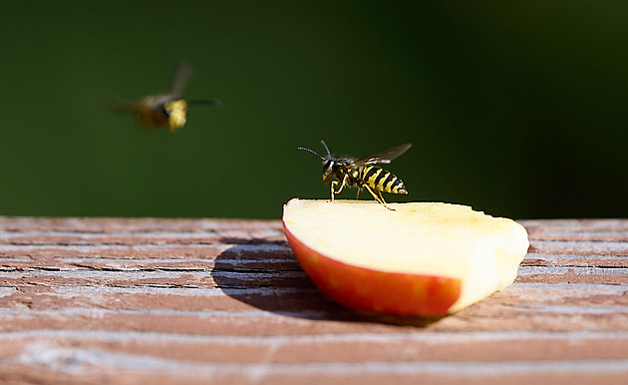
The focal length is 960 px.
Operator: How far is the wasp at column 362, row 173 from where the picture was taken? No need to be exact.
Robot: Roughly 19 cm.
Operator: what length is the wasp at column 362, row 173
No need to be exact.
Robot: It comes to about 2 cm.
